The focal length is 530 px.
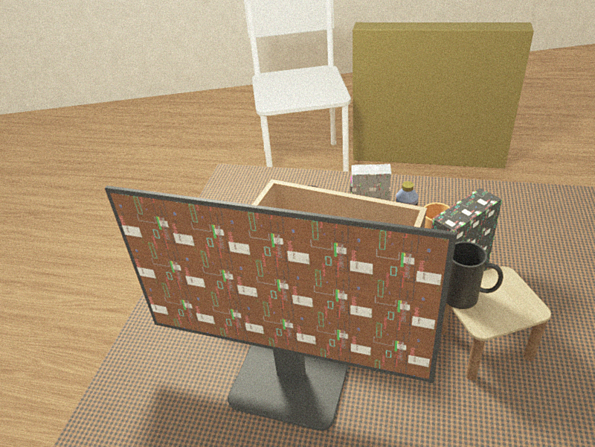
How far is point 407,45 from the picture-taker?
242.5 cm

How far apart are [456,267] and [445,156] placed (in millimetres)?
1870

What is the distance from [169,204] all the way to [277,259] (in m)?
0.195

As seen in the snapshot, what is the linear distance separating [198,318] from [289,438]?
28.6 centimetres

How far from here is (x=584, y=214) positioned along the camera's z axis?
1.442 meters

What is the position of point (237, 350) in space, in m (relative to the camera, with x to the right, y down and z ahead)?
(-0.132, 0.280, 1.176)

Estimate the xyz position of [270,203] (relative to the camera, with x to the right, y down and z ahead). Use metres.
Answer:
(-0.070, -0.052, 1.367)

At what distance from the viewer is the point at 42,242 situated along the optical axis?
2528 millimetres

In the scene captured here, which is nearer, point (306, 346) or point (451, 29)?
point (306, 346)

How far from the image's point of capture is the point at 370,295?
85.5 cm

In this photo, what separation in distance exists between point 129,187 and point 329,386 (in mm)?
2068

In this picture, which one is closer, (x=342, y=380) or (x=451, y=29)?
(x=342, y=380)

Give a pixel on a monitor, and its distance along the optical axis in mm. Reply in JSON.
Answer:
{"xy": [291, 293], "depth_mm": 911}

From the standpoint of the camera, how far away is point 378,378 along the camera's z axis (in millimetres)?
1096

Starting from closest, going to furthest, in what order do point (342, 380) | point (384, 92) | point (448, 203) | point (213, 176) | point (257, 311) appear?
point (257, 311) < point (342, 380) < point (448, 203) < point (213, 176) < point (384, 92)

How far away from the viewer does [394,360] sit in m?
0.941

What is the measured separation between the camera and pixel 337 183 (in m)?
1.636

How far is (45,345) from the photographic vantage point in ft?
6.703

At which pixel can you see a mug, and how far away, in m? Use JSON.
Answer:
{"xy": [469, 276], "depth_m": 0.987}
